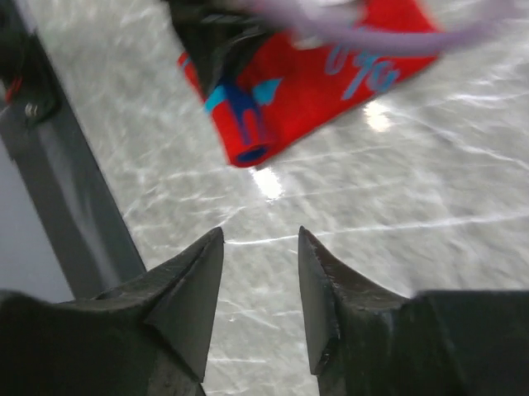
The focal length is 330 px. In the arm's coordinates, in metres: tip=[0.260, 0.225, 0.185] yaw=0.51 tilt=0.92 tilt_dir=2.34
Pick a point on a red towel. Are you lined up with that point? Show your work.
Red towel: pixel (300, 88)
Going straight down, the gripper lands at: (324, 215)
Gap right in the picture ≈ -0.022 m
Gap up in the picture ≈ 0.122 m
Picture right, in the arm's axes = (cos(yaw), sin(yaw)) = (cos(0.51), sin(0.51)) = (0.873, 0.488)
Picture up, in the arm's axes = (-sin(yaw), cos(yaw)) = (-0.488, 0.873)
Move = gap right × picture right + gap up × picture up = -0.022 × (0.873, 0.488) + 0.122 × (-0.488, 0.873) = (-0.079, 0.096) m
Target = tip + move = (0.260, 0.225) + (-0.079, 0.096) = (0.181, 0.321) m
Length of the move = √((-0.079)² + 0.096²) = 0.124 m
Lined up (within 0.02 m)? 0.124 ≥ 0.02, so no
